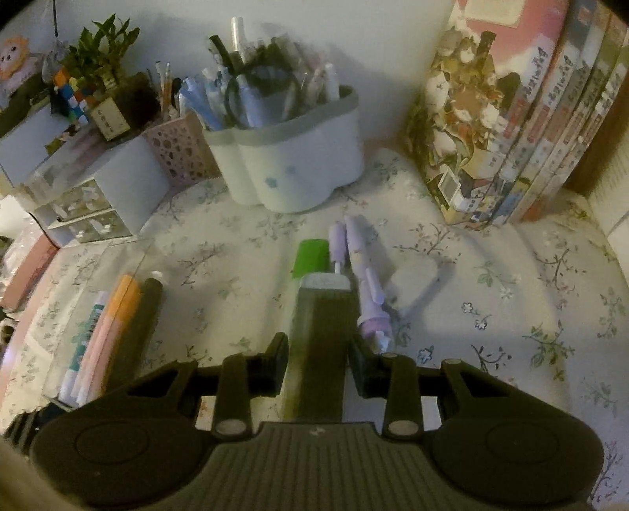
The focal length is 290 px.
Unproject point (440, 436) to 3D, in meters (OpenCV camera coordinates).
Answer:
(0.026, 0.034, 0.051)

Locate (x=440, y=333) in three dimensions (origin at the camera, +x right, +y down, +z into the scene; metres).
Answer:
(0.077, 0.038, 0.170)

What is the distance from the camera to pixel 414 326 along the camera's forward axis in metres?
0.18

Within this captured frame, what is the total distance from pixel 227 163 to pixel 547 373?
0.30 meters

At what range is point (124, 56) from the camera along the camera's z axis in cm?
23.9

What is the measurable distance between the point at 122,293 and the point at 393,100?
0.34m

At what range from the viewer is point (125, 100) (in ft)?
0.85

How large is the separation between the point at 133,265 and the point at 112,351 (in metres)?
0.13

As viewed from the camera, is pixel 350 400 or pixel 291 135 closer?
pixel 350 400

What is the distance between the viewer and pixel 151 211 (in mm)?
332

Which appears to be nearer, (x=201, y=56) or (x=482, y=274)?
(x=482, y=274)

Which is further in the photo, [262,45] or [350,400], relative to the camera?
[262,45]

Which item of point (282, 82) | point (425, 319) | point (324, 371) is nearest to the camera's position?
point (324, 371)

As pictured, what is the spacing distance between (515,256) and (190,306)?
0.860 ft

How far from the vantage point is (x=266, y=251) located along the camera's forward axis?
24.4cm

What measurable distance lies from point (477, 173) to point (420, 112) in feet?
0.46

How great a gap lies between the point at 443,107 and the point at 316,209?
0.518ft

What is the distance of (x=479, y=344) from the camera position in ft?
0.52

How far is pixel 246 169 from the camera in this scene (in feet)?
0.81

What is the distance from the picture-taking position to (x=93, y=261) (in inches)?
11.69

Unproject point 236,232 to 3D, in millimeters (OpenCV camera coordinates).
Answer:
(-76, -38, 270)

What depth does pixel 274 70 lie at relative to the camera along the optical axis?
19.1 centimetres

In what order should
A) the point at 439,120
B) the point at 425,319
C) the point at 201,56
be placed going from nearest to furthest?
the point at 425,319
the point at 439,120
the point at 201,56
